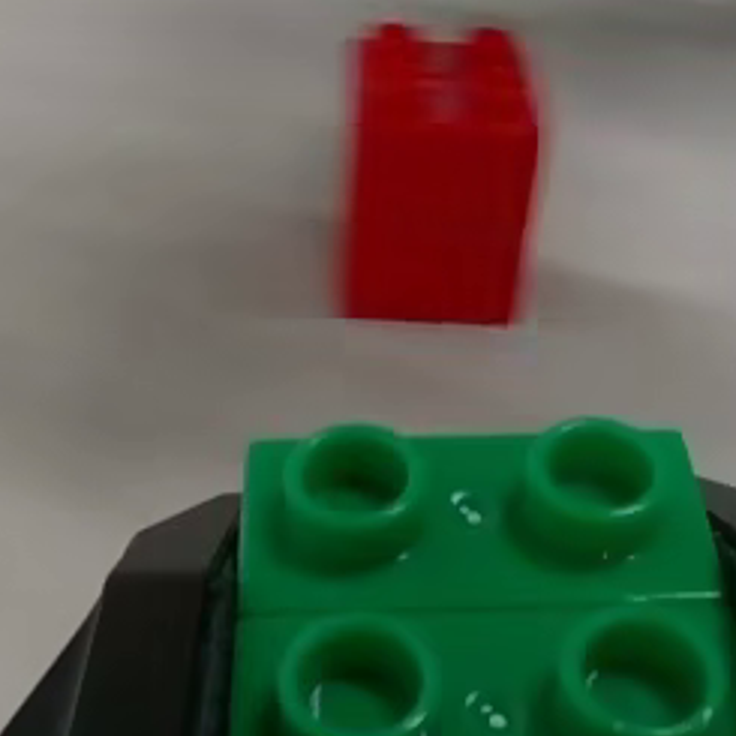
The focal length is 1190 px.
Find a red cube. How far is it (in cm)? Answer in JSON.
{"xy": [440, 169], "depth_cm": 18.9}
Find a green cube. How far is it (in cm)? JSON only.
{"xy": [494, 707], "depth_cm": 7.0}
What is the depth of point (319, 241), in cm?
22.4
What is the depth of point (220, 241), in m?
0.222
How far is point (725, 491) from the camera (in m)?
0.089
